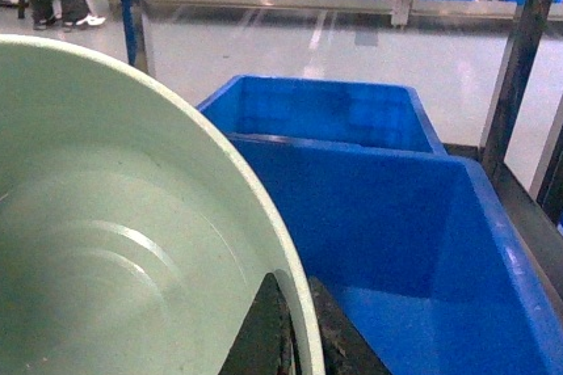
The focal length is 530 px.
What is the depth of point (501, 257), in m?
0.37
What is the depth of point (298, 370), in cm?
8.6
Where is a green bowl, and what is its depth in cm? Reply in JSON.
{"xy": [45, 243], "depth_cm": 12.8}
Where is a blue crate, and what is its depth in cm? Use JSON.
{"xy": [362, 114], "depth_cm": 96.9}
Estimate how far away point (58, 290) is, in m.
0.13
